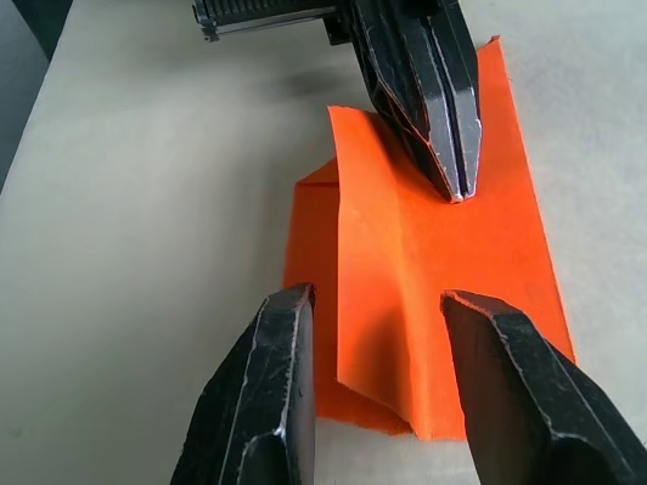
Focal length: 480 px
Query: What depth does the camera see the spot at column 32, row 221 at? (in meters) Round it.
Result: approx. 0.17 m
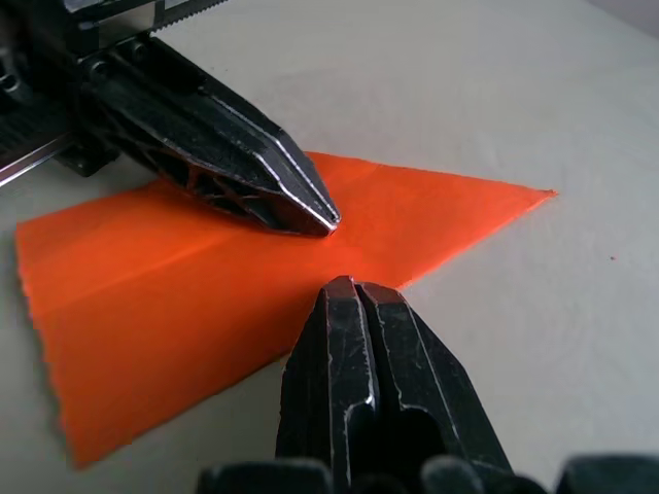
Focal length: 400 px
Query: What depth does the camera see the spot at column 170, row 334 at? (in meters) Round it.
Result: approx. 0.10 m
